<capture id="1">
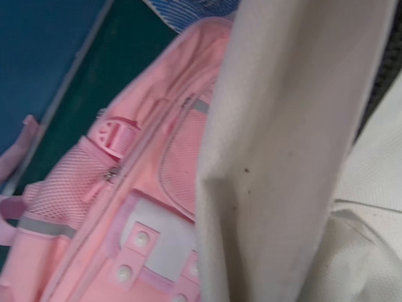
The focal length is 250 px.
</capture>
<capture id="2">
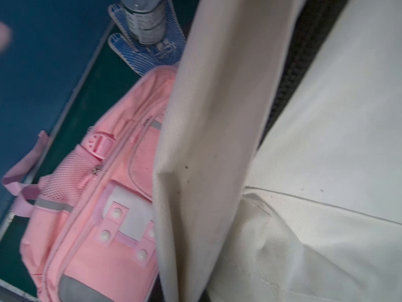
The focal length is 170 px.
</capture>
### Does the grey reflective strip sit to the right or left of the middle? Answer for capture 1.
Left.

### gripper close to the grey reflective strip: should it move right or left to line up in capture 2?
Left.

